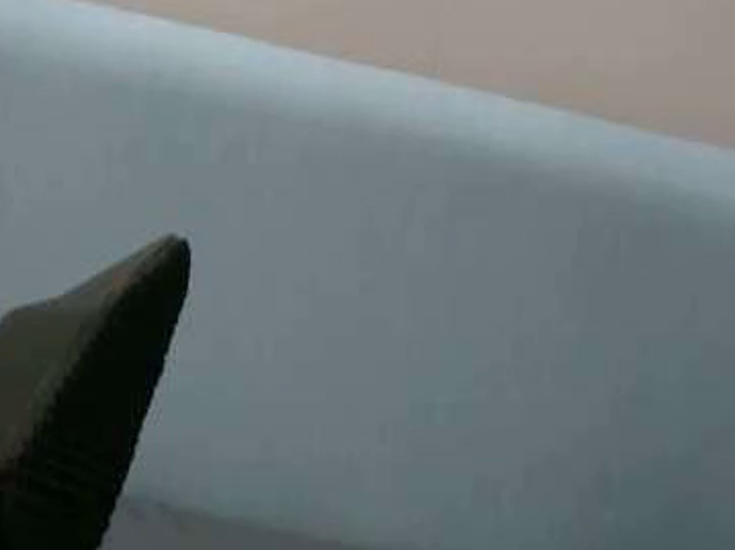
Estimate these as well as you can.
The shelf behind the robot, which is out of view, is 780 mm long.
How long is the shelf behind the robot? 780 mm
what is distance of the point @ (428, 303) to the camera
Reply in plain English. The depth is 0.362 meters.
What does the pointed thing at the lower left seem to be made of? Dark rubber or plastic
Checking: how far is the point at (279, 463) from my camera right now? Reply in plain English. Approximately 0.395 meters.
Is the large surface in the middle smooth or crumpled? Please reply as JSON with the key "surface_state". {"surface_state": "smooth"}
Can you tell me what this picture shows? It is a blurry close-up of a plain bluish-grey surface with a paler top edge against a beige background, with a dark, pointed gripper finger at the lower left.
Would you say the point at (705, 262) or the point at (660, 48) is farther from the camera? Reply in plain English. The point at (660, 48), by depth.
